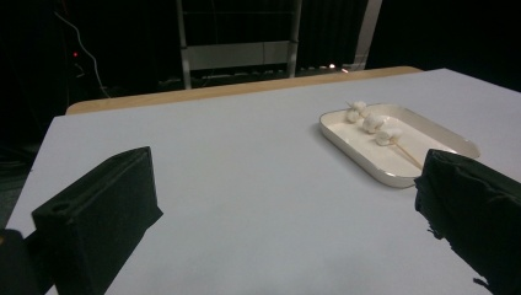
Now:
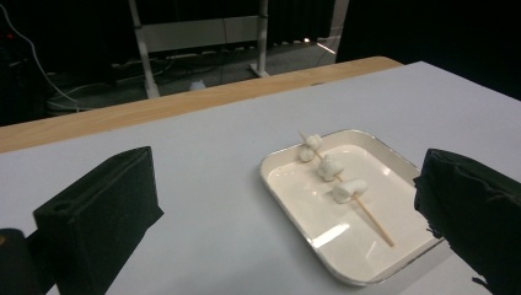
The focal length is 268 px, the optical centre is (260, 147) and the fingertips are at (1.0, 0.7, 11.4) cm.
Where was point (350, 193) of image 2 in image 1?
[389, 136]
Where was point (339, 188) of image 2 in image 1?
[380, 132]
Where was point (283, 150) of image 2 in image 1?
[334, 112]
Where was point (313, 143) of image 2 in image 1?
[359, 106]
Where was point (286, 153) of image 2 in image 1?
[337, 114]
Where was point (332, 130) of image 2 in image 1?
[372, 103]
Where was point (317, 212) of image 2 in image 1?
[365, 149]
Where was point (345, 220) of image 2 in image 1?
[387, 155]
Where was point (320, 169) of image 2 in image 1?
[364, 123]
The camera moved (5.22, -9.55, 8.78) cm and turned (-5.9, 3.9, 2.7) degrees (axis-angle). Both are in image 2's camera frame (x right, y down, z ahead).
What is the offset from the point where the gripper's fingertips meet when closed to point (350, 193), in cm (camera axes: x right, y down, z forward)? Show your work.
In image 1: (389, 136)
Lens distortion: small
Corrected for the turn = (389, 136) rotated by (5.9, -3.9, -2.7) degrees = (367, 103)
Shift in y = 103 - 193 = -90 px
Pixels from centre = 103 - 147 = -44 px
Depth = (focal length * move down - pixels from centre * move ahead) / shift = (268 * (-9.55) - (-44) * 8.78) / (-90) = (-2559.4 - (-386.32)) / (-90) = -2173.08 / (-90) = 24.1 cm
Right of the camera = (x - centre x) * depth / focal length = (350 - 260) * 24.1 / 268 = 8.1 cm
Down from the camera = (y - centre y) * depth / focal length = (193 - 147) * 24.1 / 268 = 4.1 cm
Offset = (right, down, depth) - fingertips = (8.1, 4.1, 24.1) - (1.0, 0.7, 11.4) = (7.1, 3.4, 12.7) cm
Between the fingers? no
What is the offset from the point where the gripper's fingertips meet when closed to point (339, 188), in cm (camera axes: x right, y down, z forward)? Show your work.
In image 1: (380, 132)
Lens distortion: small
Corrected for the turn = (380, 132) rotated by (5.9, -3.9, -2.7) degrees = (359, 100)
Shift in y = 100 - 188 = -88 px
Pixels from centre = 100 - 147 = -47 px
Depth = (focal length * move down - pixels from centre * move ahead) / shift = (268 * (-9.55) - (-47) * 8.78) / (-88) = (-2559.4 - (-412.66)) / (-88) = -2146.74 / (-88) = 24.4 cm
Right of the camera = (x - centre x) * depth / focal length = (339 - 260) * 24.4 / 268 = 7.2 cm
Down from the camera = (y - centre y) * depth / focal length = (188 - 147) * 24.4 / 268 = 3.7 cm
Offset = (right, down, depth) - fingertips = (7.2, 3.7, 24.4) - (1.0, 0.7, 11.4) = (6.2, 3.0, 13.0) cm
Between the fingers? no
